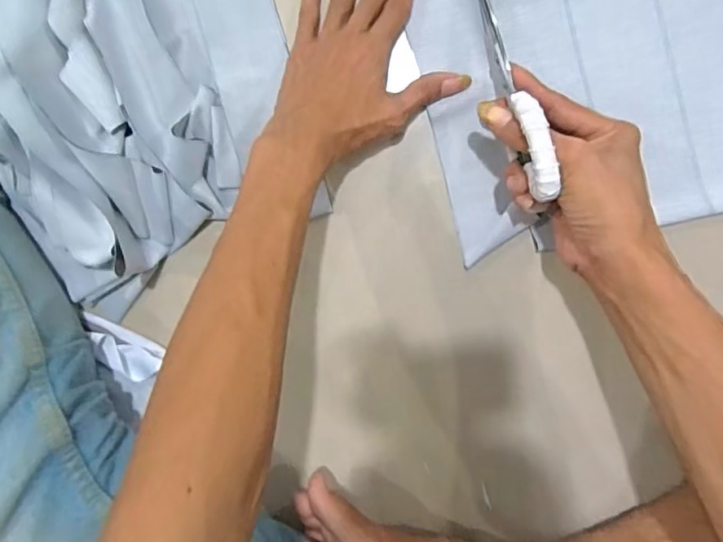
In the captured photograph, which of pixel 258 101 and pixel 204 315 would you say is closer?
pixel 204 315

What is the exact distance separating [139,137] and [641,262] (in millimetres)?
349

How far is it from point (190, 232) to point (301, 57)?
0.158 m

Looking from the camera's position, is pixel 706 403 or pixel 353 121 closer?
pixel 706 403

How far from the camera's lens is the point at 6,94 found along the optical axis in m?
0.379

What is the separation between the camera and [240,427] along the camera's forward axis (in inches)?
10.02

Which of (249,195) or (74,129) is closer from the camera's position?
(249,195)

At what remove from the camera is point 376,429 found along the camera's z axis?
1.446ft

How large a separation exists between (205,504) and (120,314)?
0.253 metres

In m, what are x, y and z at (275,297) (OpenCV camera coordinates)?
(-0.046, 0.013, 0.294)

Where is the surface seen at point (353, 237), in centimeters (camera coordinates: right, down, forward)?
(-0.7, -2.7, 42.2)

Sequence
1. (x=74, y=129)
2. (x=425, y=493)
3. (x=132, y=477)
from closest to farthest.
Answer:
(x=132, y=477) < (x=74, y=129) < (x=425, y=493)

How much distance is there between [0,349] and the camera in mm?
360

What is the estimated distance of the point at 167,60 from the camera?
40.4cm

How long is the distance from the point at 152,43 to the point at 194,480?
0.322 metres

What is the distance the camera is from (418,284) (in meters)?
0.422

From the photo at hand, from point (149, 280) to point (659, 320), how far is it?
0.353m

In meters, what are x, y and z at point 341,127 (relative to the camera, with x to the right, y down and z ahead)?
(-0.014, -0.097, 0.360)

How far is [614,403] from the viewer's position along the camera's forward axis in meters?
0.423

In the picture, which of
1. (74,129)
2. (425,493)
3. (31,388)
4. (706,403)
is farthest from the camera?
(425,493)

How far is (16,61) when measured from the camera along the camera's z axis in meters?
0.382

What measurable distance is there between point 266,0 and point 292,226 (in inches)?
8.15

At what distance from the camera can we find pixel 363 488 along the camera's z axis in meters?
0.449
